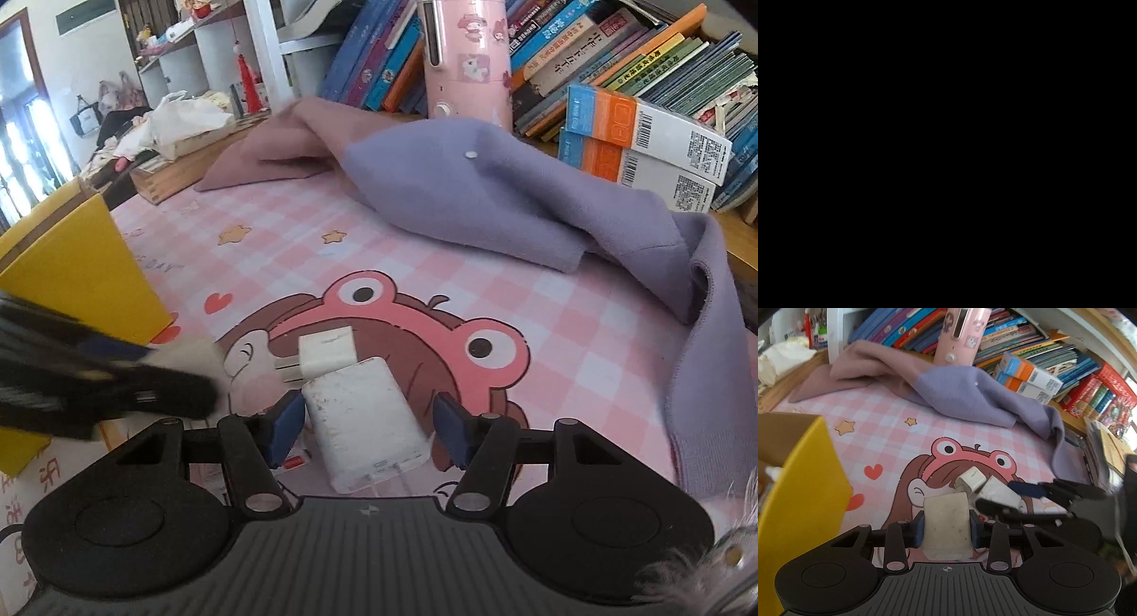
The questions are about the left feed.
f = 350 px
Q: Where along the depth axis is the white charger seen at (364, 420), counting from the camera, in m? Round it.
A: ~0.14 m
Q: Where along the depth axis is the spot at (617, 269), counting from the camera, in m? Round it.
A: ~0.22 m
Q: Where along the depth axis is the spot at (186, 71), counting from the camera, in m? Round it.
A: ~0.88 m
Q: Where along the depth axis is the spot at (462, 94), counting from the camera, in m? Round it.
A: ~0.26 m
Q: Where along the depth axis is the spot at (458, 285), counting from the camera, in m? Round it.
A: ~0.23 m
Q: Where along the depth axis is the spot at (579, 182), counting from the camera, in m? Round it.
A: ~0.20 m
